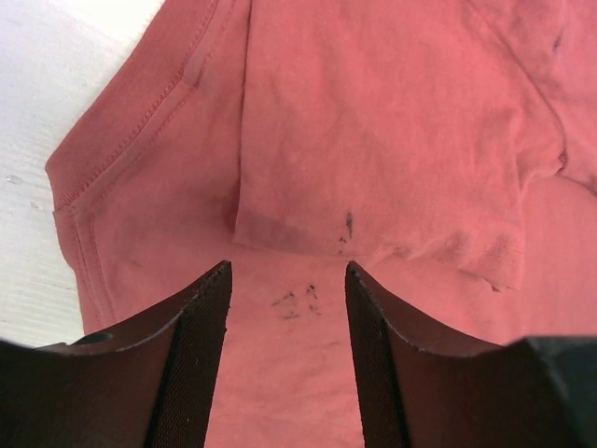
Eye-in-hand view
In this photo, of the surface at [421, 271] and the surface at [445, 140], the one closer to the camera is the surface at [445, 140].
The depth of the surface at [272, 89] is 162 millimetres.
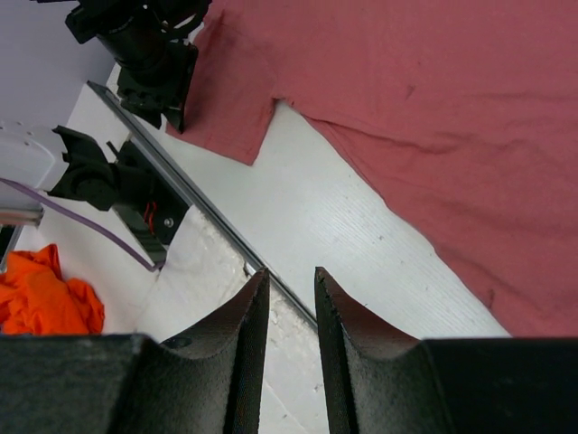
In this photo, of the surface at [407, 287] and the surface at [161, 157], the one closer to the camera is the surface at [407, 287].
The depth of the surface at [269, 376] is 415 millimetres.
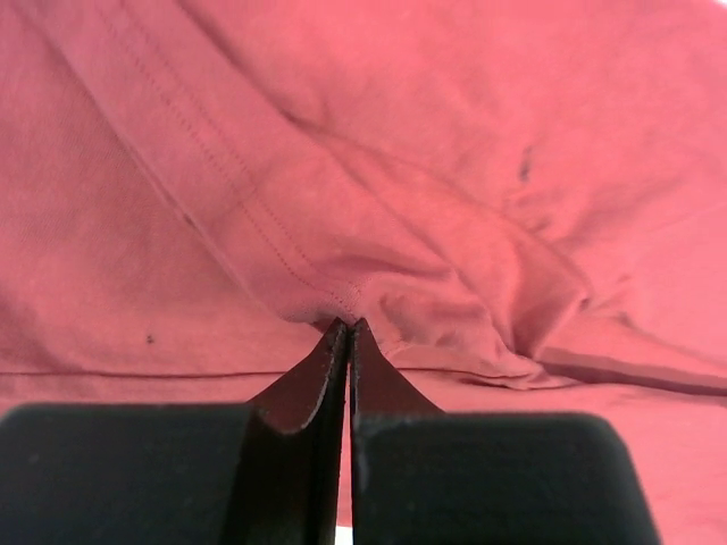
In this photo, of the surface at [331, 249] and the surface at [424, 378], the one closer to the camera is the surface at [331, 249].
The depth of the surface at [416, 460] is 32 millimetres.
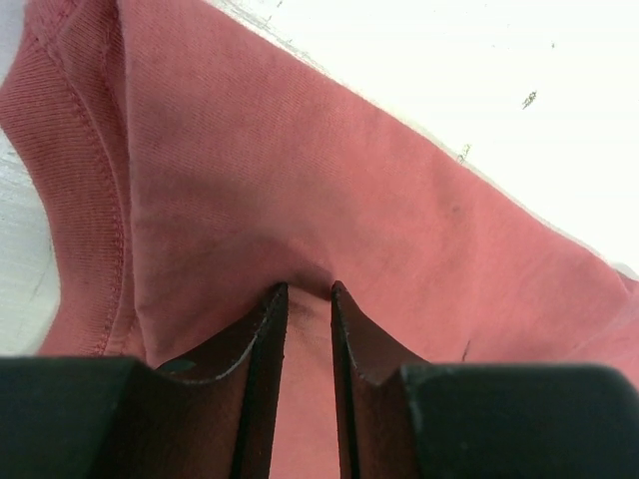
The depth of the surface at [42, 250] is 110 millimetres.
